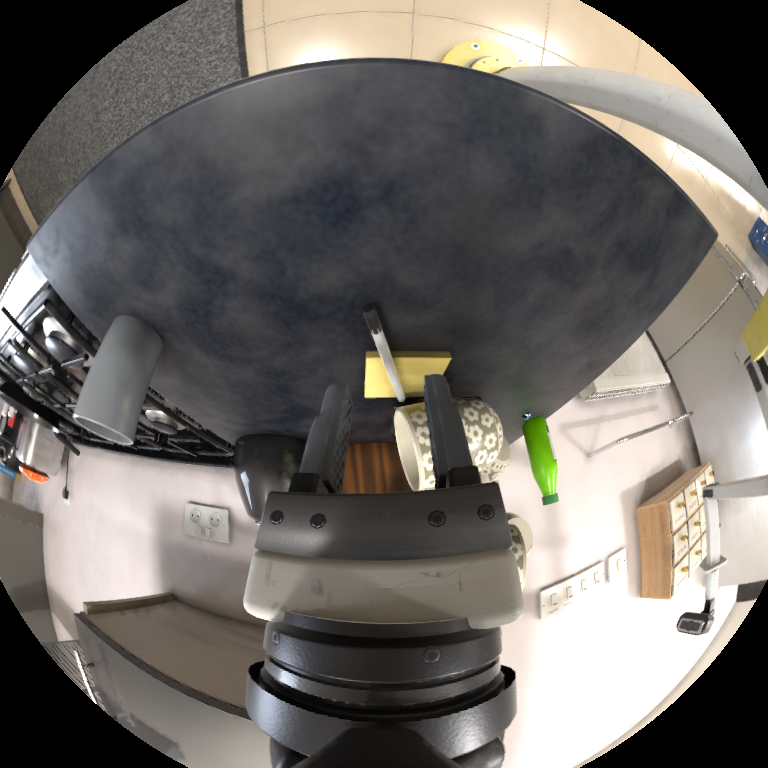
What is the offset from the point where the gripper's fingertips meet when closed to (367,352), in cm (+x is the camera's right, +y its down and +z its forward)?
(-1.5, -2.9, 8.0)

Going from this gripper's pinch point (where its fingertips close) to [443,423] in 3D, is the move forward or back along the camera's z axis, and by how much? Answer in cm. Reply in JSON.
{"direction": "back", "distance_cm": 3.4}

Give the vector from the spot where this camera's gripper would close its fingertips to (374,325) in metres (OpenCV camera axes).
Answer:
(-0.008, -0.041, 0.032)

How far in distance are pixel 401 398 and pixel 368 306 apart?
125mm

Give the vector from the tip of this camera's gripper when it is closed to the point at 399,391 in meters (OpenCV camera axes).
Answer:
(0.013, 0.004, 0.116)

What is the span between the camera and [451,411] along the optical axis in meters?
0.101

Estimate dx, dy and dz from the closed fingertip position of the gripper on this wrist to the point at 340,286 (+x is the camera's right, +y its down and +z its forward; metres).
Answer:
(-0.028, -0.063, 0.020)

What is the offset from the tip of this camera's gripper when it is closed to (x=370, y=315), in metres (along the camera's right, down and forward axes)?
(-0.010, -0.045, 0.024)

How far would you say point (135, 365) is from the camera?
0.134 meters

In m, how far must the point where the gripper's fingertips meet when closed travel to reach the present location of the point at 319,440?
0.046

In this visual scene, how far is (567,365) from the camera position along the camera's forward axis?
251 mm

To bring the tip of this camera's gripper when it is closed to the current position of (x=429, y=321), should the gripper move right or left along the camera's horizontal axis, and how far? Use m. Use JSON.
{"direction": "right", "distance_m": 0.032}

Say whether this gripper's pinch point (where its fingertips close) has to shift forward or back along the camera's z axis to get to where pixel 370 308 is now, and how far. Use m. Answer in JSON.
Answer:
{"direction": "forward", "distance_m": 0.023}

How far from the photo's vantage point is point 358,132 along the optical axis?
0.235 ft

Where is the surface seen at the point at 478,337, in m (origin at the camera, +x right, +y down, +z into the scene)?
(0.078, -0.038, 0.203)

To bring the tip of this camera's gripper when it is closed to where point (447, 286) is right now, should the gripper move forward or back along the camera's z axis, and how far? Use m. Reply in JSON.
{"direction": "forward", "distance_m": 0.024}

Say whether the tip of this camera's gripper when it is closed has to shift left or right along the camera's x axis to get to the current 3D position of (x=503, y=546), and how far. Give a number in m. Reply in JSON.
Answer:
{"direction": "right", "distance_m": 0.027}

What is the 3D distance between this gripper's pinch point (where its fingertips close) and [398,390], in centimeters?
11.4
